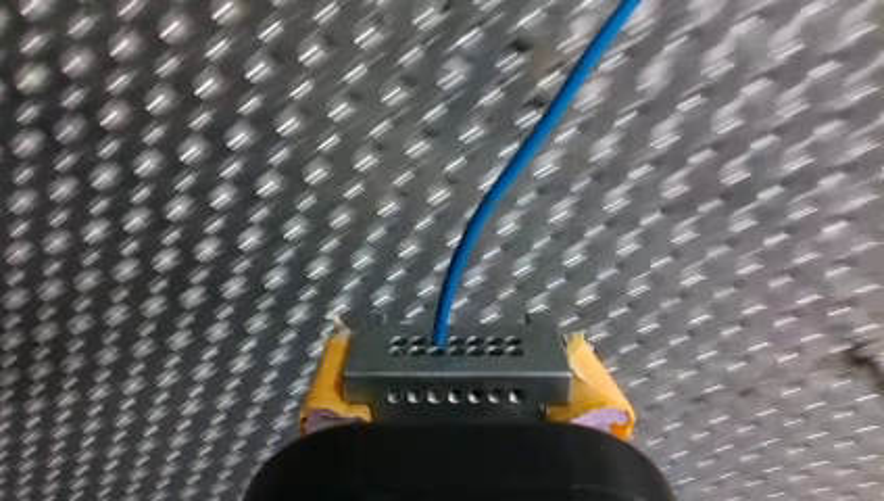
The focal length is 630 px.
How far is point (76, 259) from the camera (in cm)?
26.3
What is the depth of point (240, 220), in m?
0.244
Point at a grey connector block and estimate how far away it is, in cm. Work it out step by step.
Location: (486, 380)
Opposite edges: (345, 369), (568, 369)
Size in the image = 568 - 345 = 223 px
Actual size ≈ 4.0 cm
Distance = focal length × actual size / size in the image = 630 × 4.0 / 223 = 11.3 cm
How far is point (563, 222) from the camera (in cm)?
23.1
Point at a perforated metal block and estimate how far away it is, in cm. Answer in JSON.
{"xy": [255, 145], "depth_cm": 22.5}
